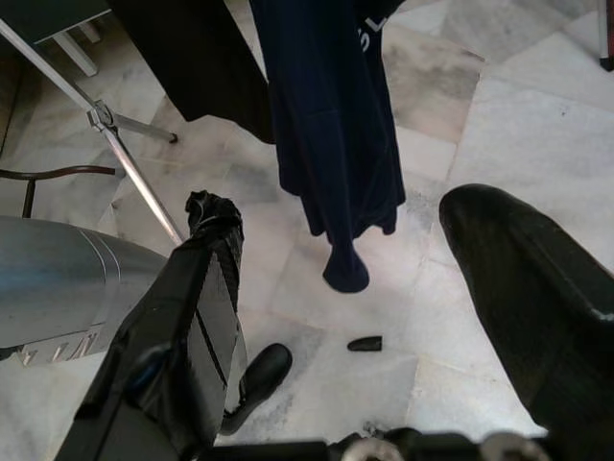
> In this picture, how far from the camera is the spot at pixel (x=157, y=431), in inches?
~2.6 inches
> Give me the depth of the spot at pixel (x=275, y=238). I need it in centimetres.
~87.2 centimetres
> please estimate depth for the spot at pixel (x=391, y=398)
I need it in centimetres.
~66.6 centimetres
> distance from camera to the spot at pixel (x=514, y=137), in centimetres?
~85.5 centimetres
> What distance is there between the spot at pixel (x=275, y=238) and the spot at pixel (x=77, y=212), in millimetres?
~621 millimetres
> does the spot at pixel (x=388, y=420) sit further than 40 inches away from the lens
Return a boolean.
false
